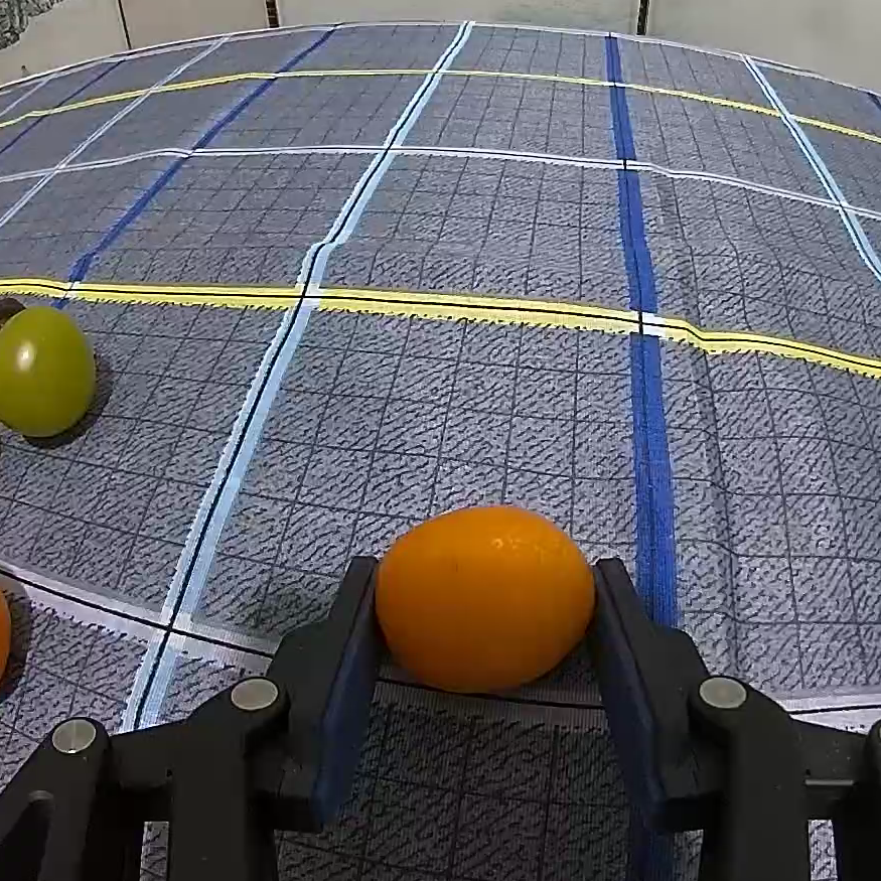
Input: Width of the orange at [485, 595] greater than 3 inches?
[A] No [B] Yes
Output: [A]
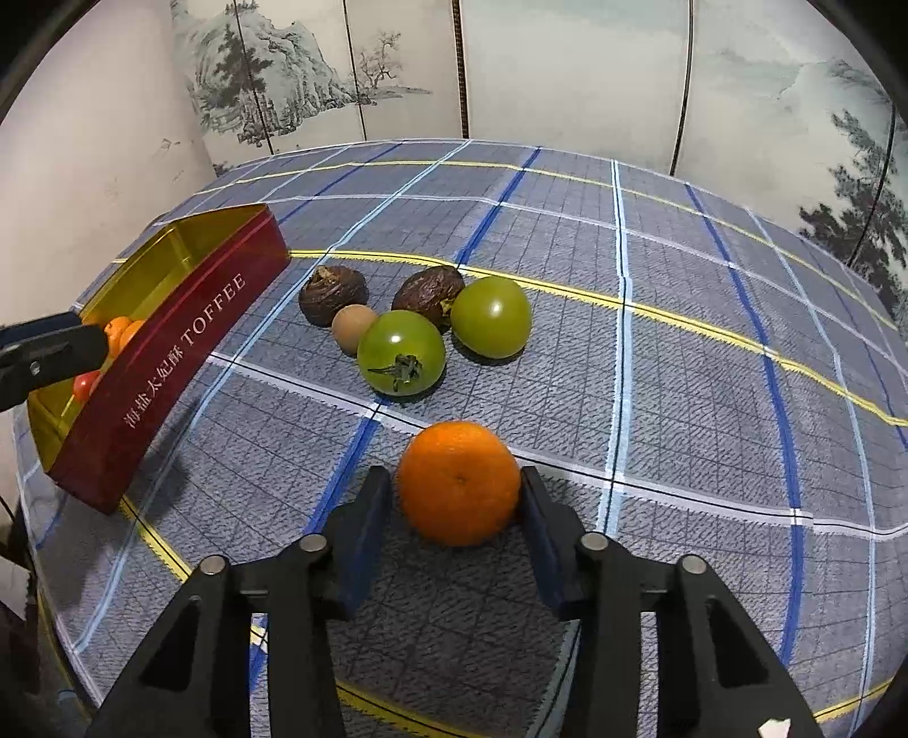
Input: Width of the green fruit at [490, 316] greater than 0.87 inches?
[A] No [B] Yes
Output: [B]
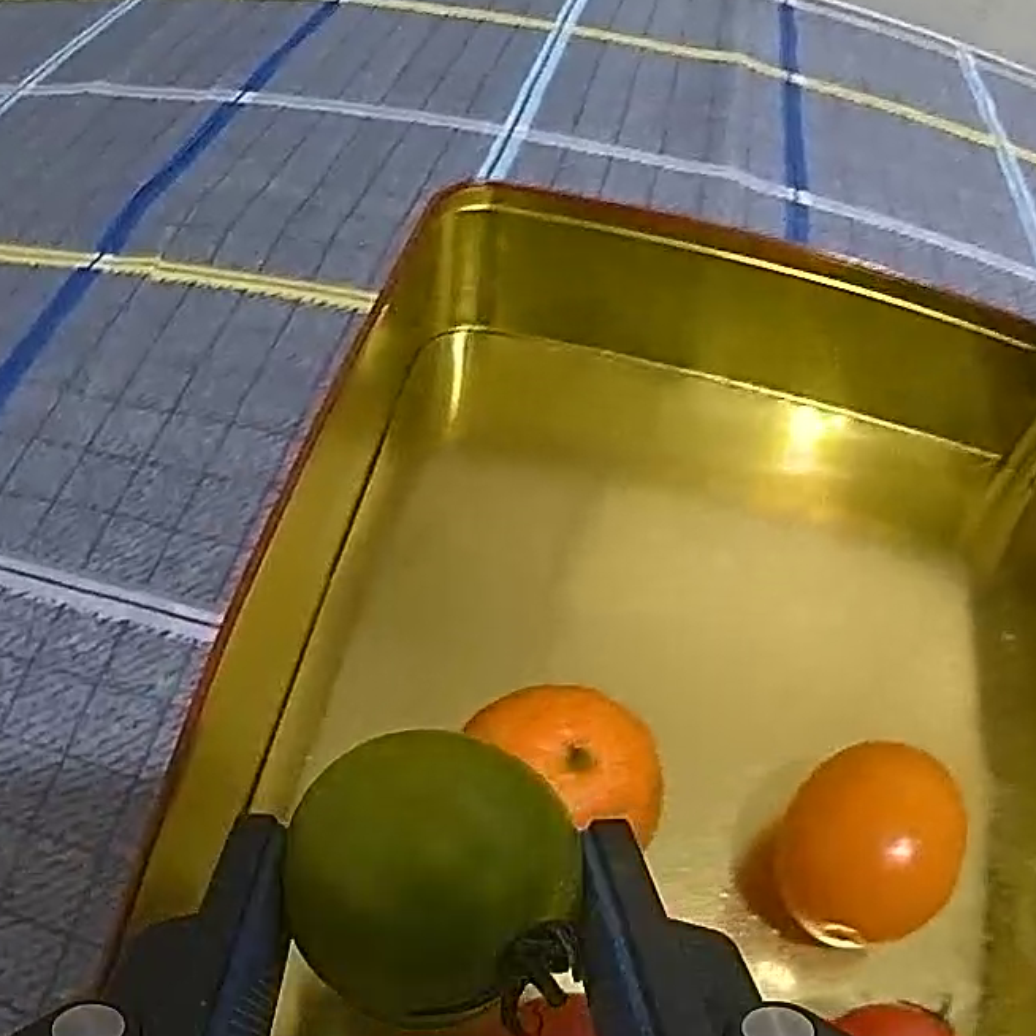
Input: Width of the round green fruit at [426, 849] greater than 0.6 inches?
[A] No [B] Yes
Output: [B]
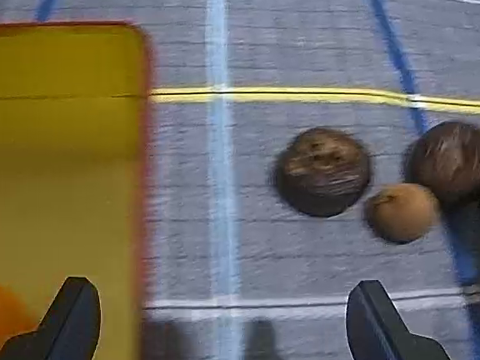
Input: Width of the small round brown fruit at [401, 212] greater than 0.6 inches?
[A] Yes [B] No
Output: [A]
